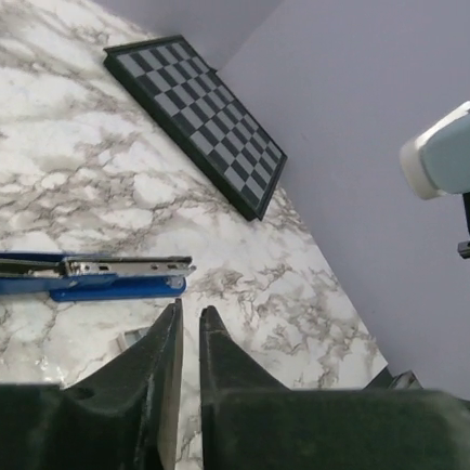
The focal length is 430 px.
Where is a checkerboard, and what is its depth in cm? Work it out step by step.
Location: (161, 73)
Opposite edges: (136, 43), (273, 191)
Span in the image = sqrt((273 - 136)^2 + (191 - 43)^2) = 202 px
Actual span ≈ 31.4 cm
Depth = focal length * actual span / span in the image = 430 * 31.4 / 202 = 66.8 cm
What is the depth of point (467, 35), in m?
0.686
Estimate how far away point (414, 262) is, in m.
0.751
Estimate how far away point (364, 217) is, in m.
0.795
